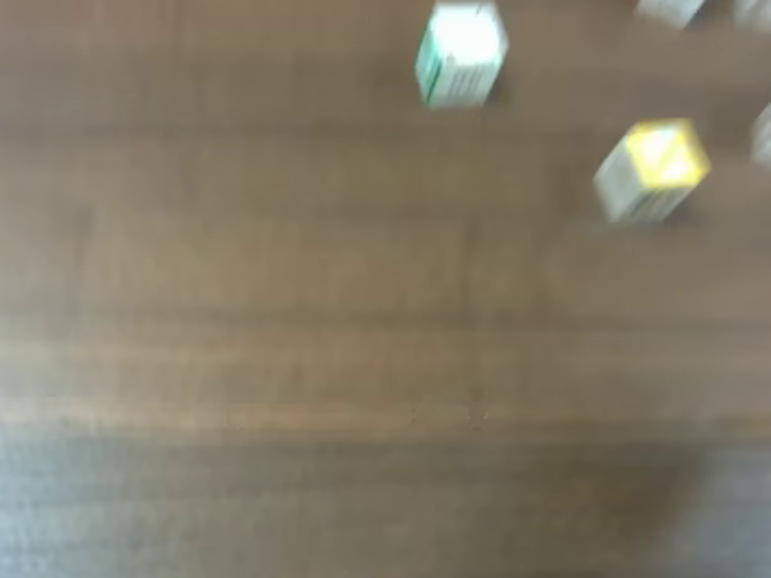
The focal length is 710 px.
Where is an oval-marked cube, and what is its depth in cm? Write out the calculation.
Pixel: (656, 166)
Edges: (621, 142), (681, 202)
Apparent size = sqrt((681 - 621)**2 + (202 - 142)**2) = 85 px
Physical size ~ 4.0 cm
Depth = focal length * physical size / apparent size = 710 * 4.0 / 85 = 33.4 cm
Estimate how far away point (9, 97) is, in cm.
30.8
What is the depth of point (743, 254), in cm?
34.2
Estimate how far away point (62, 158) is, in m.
0.301
